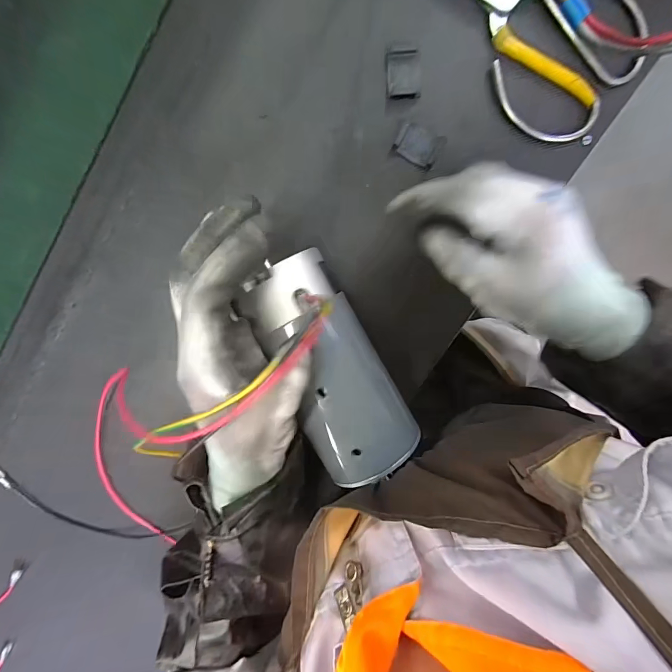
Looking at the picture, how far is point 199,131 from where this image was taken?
0.945ft

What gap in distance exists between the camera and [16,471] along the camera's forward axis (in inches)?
13.88

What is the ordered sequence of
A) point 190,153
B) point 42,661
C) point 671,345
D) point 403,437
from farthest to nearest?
point 42,661
point 190,153
point 403,437
point 671,345

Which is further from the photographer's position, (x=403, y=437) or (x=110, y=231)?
(x=110, y=231)

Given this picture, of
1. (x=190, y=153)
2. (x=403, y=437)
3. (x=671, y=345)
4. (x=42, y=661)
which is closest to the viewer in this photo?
(x=671, y=345)

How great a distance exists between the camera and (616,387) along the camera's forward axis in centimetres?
22.6

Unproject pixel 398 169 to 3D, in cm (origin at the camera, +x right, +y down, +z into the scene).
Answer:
(5.1, -13.6, 28.8)

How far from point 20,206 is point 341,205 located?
27.8 centimetres

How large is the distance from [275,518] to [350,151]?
0.923ft

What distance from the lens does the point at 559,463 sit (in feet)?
0.60

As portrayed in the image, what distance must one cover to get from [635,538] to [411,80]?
319mm

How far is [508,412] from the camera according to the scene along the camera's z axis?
0.25 m

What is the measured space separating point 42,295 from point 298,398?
29.0 centimetres

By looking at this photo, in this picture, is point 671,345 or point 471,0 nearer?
point 671,345

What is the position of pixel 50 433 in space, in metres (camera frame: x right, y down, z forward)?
(-0.279, 0.095, 0.346)

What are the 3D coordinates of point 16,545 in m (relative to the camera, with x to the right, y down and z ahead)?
(-0.384, 0.253, 0.426)

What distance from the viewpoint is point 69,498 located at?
35.2 cm

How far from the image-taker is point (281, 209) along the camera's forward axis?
291mm

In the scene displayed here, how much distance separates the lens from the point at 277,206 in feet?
0.95

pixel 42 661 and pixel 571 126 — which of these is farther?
pixel 42 661

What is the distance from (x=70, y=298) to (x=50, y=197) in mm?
87

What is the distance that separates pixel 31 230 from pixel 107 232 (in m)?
0.07

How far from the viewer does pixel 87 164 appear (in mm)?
300
